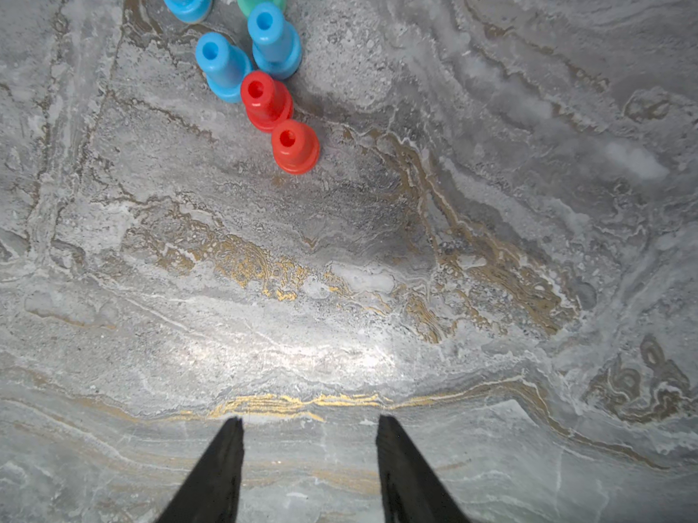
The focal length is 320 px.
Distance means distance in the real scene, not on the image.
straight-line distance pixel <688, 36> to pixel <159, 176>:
12 inches
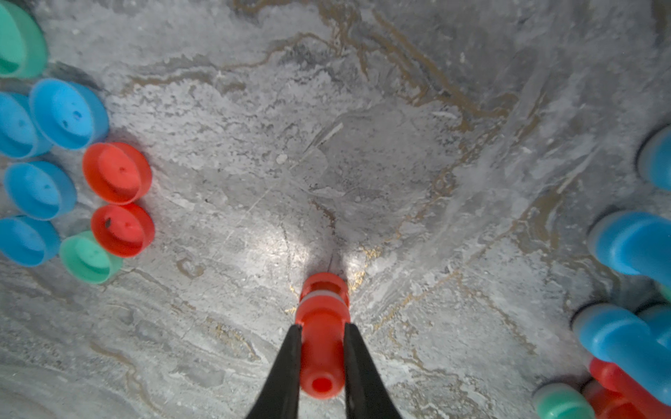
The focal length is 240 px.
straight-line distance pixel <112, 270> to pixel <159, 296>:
1 inch
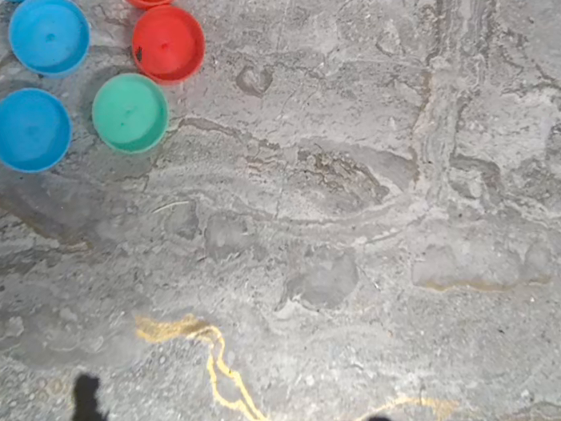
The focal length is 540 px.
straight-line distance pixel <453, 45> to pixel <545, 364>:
5 inches
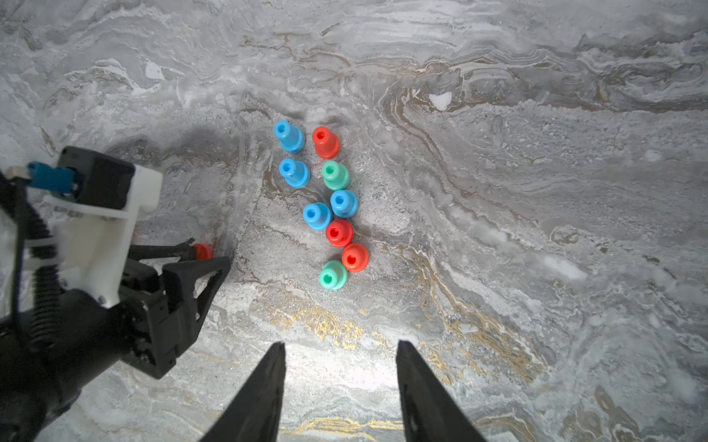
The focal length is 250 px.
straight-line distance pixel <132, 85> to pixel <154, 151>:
4 inches
